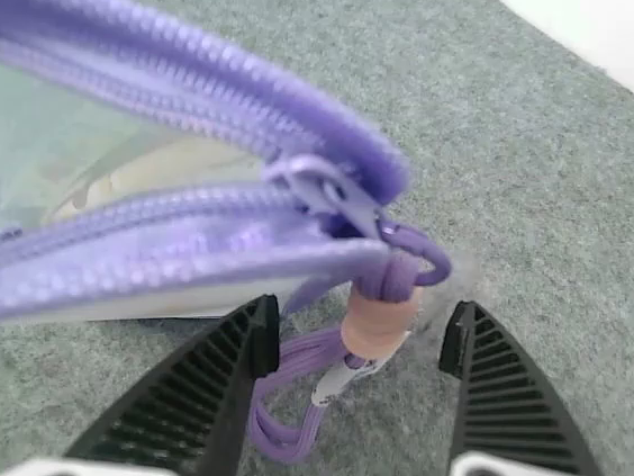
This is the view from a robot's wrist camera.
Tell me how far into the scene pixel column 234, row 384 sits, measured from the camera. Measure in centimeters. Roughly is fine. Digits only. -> 10
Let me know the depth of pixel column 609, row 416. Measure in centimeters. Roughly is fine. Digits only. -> 24
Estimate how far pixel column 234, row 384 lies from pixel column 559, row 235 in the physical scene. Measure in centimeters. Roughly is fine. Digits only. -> 24
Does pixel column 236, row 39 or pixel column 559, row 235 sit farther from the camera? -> pixel column 236, row 39
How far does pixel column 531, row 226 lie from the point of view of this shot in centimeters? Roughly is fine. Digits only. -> 29
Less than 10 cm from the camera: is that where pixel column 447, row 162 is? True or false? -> false
